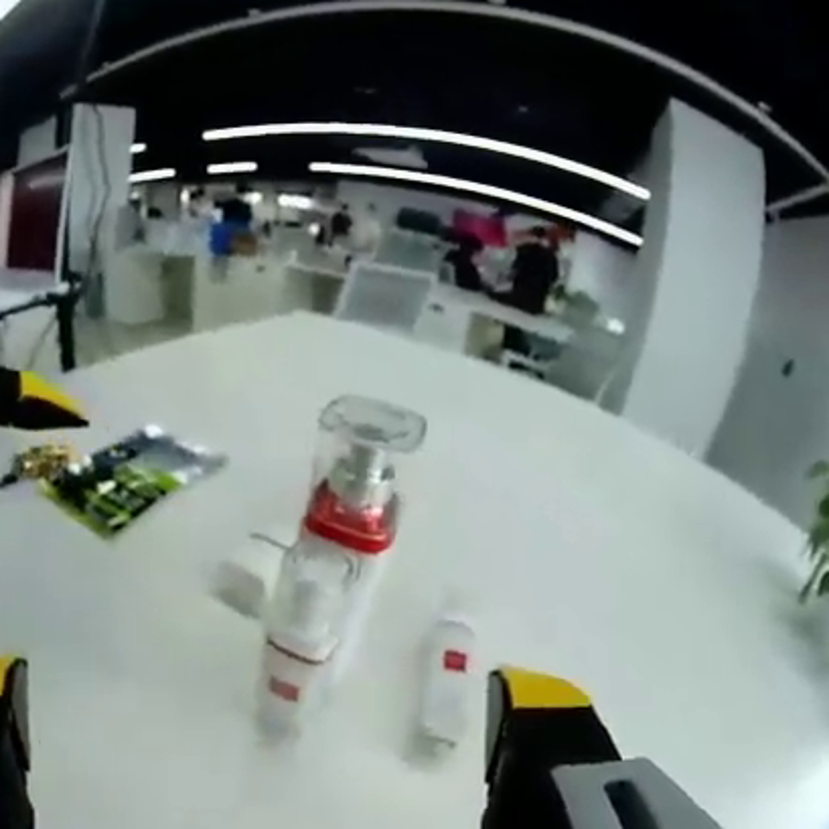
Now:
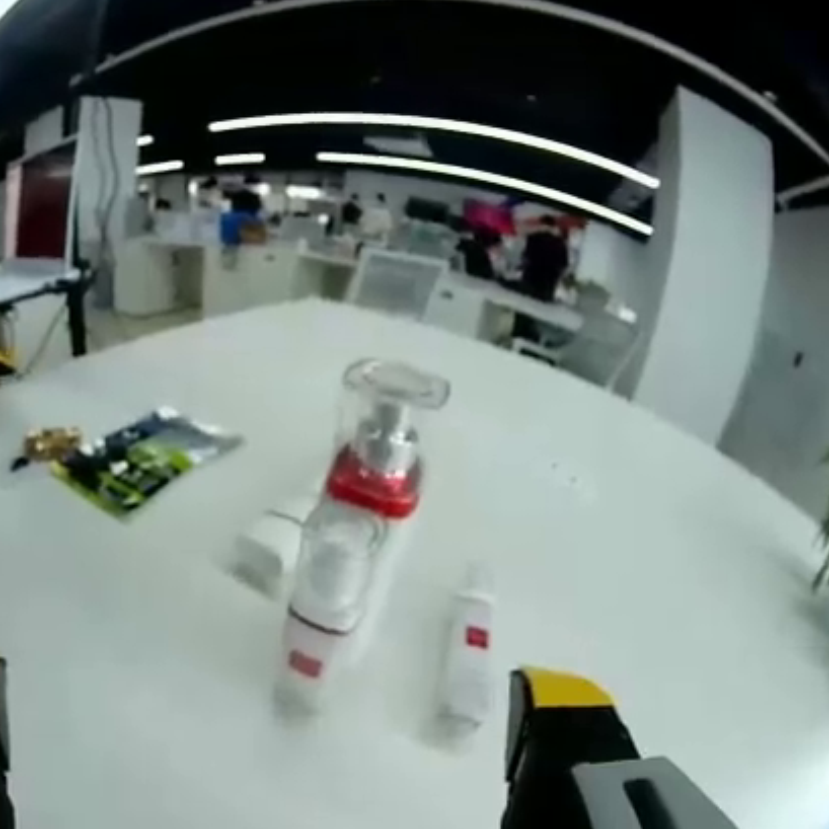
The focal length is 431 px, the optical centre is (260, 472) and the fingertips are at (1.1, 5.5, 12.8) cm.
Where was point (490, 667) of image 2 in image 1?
[469, 689]
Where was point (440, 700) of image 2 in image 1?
[419, 723]
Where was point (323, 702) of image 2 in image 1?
[302, 725]
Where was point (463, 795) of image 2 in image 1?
[441, 812]
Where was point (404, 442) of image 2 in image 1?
[380, 481]
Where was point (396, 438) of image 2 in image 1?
[372, 477]
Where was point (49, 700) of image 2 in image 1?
[42, 716]
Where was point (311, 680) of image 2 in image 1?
[290, 704]
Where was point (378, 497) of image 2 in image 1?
[353, 533]
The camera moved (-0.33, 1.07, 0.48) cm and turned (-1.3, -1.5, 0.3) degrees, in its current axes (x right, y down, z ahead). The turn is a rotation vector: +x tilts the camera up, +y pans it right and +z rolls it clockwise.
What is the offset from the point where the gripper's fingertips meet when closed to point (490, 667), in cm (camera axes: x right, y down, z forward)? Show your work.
Match in image 1: (469, 689)
Lens distortion: too large to triangulate
Estimated depth ~ 19.4 cm
Right of the camera ~ 12.6 cm
Down from the camera ~ 10.6 cm
From the fingertips = (right, down, depth) - fingertips = (12.6, 10.6, 19.4) - (1.1, 5.5, 12.8) = (11.5, 5.1, 6.6) cm
Would closing now pinch that exact spot? no
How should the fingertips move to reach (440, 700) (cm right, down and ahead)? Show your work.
Match in image 1: (419, 723)
Lens distortion: too large to triangulate
Estimated depth ~ 19.8 cm
Right of the camera ~ 9.9 cm
Down from the camera ~ 12.5 cm
From the fingertips = (right, down, depth) - fingertips = (9.9, 12.5, 19.8) - (1.1, 5.5, 12.8) = (8.8, 7.0, 7.0) cm
Would closing now pinch that exact spot? no
